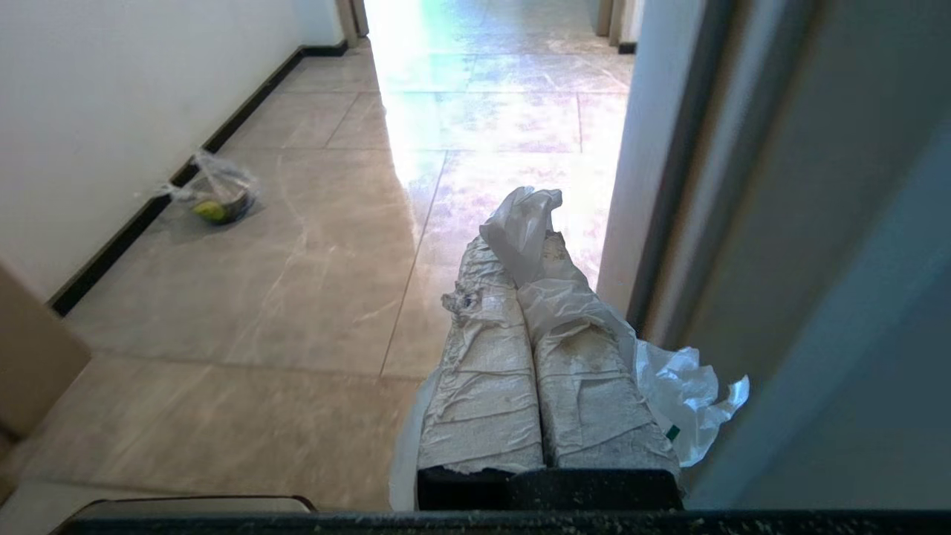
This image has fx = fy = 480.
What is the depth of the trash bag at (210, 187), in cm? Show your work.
Actual size ~ 17.4 cm
Opposite edges: (196, 213), (226, 159)
Size in pixels = sqrt((226 - 196)**2 + (213 - 159)**2) = 62 px
Distance from the camera = focal length * actual size / size in pixels = 480 * 17.4 / 62 = 134.7 cm
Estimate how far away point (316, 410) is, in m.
0.912
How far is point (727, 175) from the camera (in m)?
0.283
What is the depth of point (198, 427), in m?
0.896
